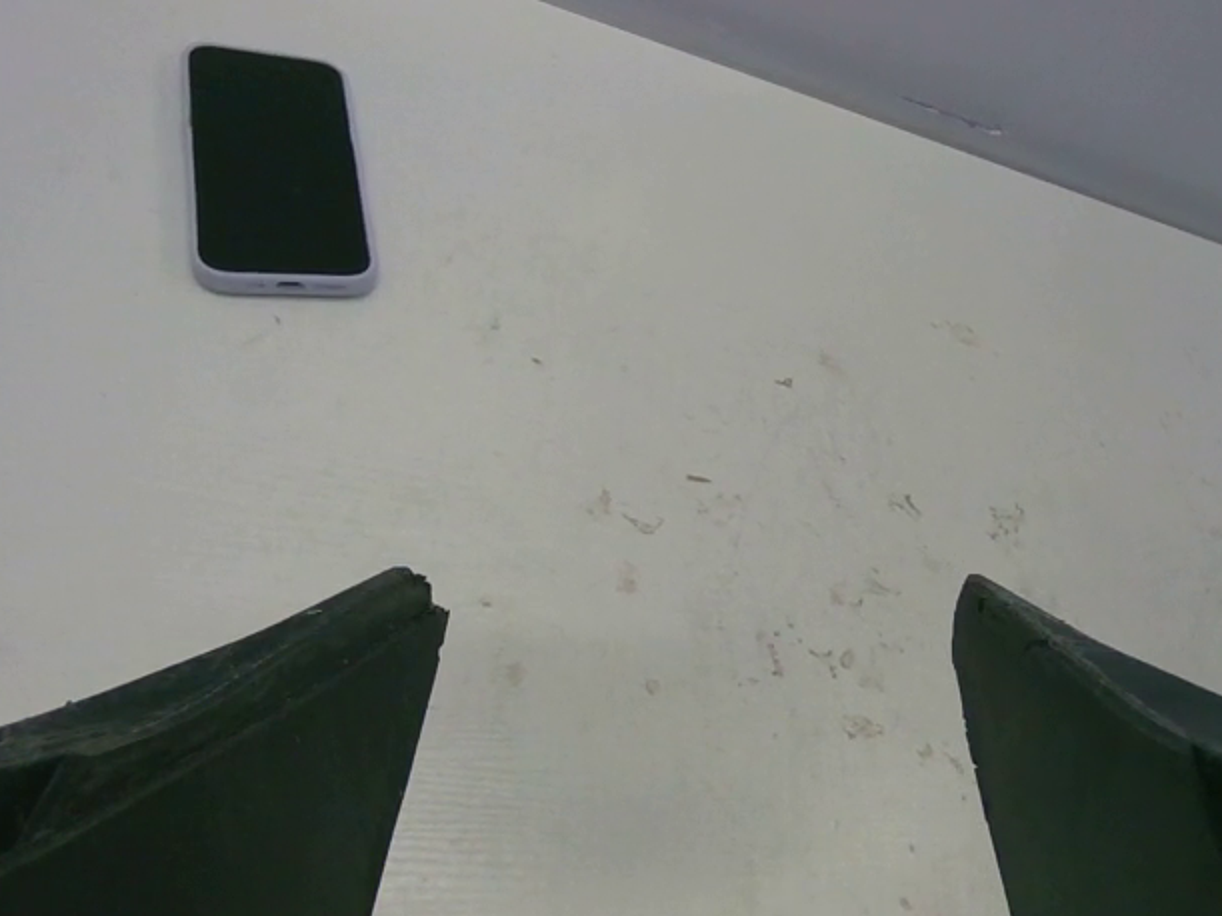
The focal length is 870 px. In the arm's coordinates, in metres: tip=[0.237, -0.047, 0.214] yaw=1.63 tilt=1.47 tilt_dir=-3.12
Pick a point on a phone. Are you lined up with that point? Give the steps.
Phone: pixel (283, 241)
Spot straight below the gripper: (474, 825)
Error right in the picture ≈ -0.127 m
Error up in the picture ≈ 0.234 m
Picture right, in the arm's axes = (cos(yaw), sin(yaw)) = (cos(1.63), sin(1.63)) = (-0.059, 0.998)
Picture up, in the arm's axes = (-sin(yaw), cos(yaw)) = (-0.998, -0.059)
Move = error right * picture right + error up * picture up = -0.127 * (-0.059, 0.998) + 0.234 * (-0.998, -0.059) = (-0.226, -0.141) m
Goal = tip + move = (0.237, -0.047) + (-0.226, -0.141) = (0.011, -0.188) m
Length of the move = sqrt((-0.226)^2 + (-0.141)^2) = 0.266 m
Lined up (within 0.02 m)? 0.266 >= 0.02, so no
